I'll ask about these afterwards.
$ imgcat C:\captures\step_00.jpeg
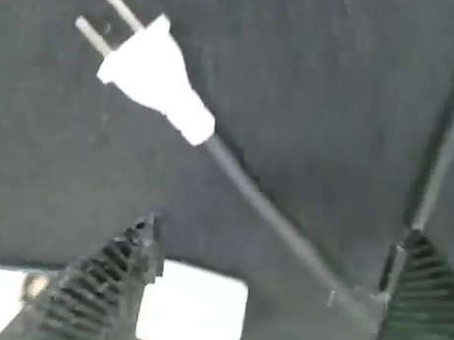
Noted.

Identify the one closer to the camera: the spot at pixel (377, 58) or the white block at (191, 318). The spot at pixel (377, 58)
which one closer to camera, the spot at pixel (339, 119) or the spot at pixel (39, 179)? The spot at pixel (339, 119)
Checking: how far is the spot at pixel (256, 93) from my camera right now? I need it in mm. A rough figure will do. 141 millimetres
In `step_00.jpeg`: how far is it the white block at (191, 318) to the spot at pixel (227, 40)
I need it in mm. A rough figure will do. 123 millimetres
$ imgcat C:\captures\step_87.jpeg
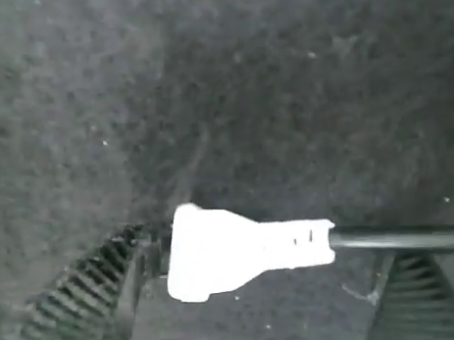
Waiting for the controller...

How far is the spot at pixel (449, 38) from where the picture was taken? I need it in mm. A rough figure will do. 98 millimetres
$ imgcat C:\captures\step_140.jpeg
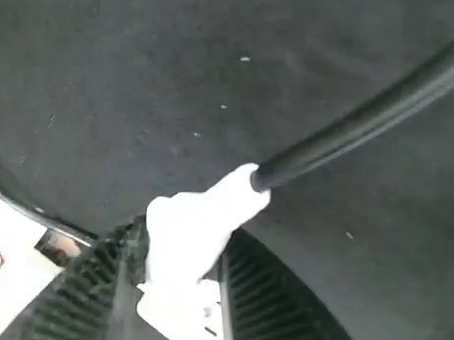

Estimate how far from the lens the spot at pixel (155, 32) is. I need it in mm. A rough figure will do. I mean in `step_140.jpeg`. 123 millimetres
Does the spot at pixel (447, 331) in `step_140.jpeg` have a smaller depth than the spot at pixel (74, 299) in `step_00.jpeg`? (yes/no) No
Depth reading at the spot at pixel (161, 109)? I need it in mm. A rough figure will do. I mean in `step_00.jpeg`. 148 millimetres
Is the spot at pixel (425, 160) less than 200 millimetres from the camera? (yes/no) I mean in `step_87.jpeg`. Yes
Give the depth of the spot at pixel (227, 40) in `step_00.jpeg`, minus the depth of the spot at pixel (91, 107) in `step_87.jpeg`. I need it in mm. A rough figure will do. 32 millimetres
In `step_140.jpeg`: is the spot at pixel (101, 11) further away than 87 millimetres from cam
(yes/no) Yes
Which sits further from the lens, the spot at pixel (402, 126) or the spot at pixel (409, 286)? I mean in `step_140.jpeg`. The spot at pixel (409, 286)
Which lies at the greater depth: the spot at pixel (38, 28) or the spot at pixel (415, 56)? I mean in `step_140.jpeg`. The spot at pixel (38, 28)
